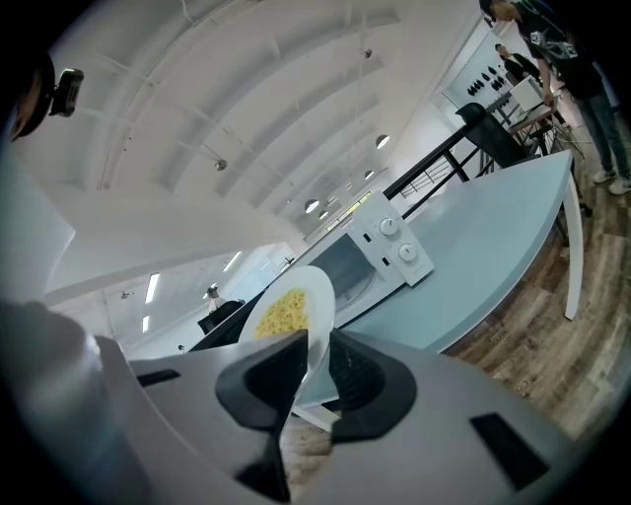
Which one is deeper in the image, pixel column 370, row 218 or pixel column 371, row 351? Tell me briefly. Pixel column 370, row 218, by depth.
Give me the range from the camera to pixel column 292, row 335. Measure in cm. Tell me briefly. It's 9.4 centimetres away.
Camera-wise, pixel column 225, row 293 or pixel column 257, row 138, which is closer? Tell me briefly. The closer one is pixel column 257, row 138.
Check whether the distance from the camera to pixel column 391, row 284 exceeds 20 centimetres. Yes
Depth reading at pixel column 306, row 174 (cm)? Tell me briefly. Maybe 465.8 centimetres.
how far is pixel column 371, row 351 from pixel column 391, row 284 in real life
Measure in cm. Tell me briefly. About 35.7 centimetres.
